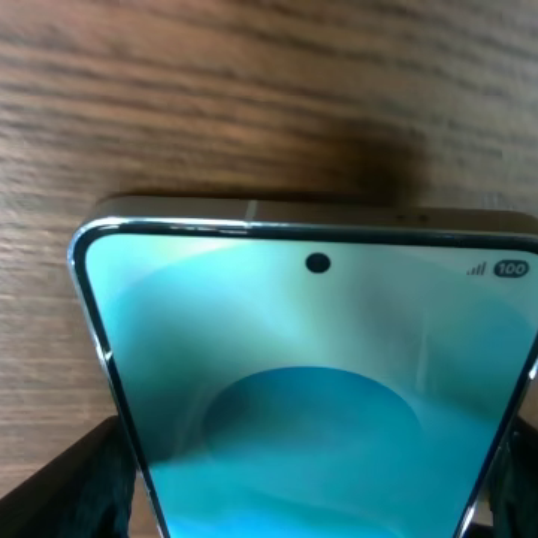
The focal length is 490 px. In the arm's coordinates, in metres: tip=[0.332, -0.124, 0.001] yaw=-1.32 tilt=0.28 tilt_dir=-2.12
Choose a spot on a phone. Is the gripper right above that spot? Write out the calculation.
Phone: at (322, 334)
Where the gripper would land: (308, 441)
Gap right in the picture ≈ 0.002 m
Gap up in the picture ≈ 0.035 m
Picture right, in the arm's axes = (cos(yaw), sin(yaw)) = (cos(-1.32), sin(-1.32)) = (0.248, -0.969)
Picture up, in the arm's axes = (-sin(yaw), cos(yaw)) = (0.969, 0.248)
Move = gap right × picture right + gap up × picture up = 0.002 × (0.248, -0.969) + 0.035 × (0.969, 0.248) = (0.034, 0.007) m
Goal = tip + move = (0.332, -0.124) + (0.034, 0.007) = (0.366, -0.117) m
Length of the move = √(0.034² + 0.007²) = 0.035 m
Lined up (within 0.02 m)? 0.035 ≥ 0.02, so no
